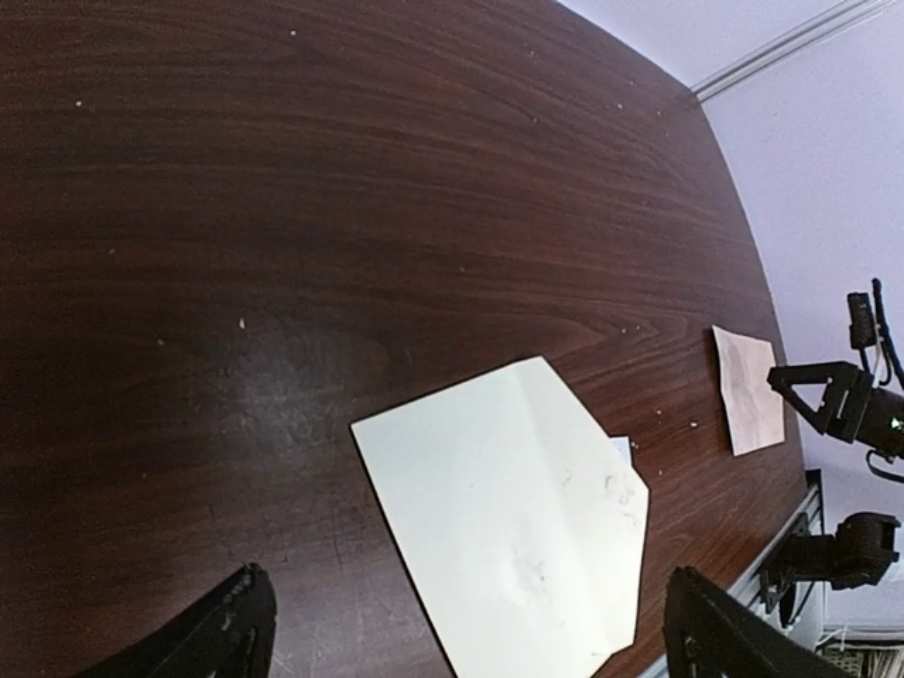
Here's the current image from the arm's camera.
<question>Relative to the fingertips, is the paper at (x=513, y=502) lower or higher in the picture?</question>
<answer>higher</answer>
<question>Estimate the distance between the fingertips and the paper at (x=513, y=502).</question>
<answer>17.4 cm</answer>
